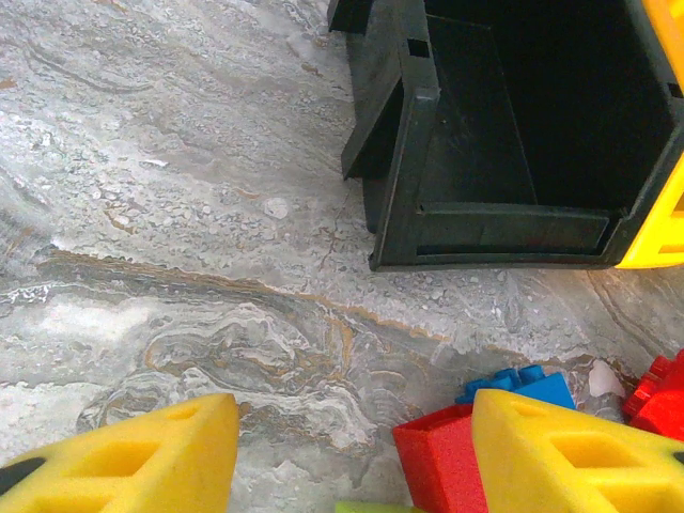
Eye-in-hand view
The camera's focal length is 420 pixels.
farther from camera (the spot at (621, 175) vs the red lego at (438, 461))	The spot at (621, 175).
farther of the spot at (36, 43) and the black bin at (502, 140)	The black bin at (502, 140).
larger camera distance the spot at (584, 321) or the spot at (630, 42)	The spot at (584, 321).
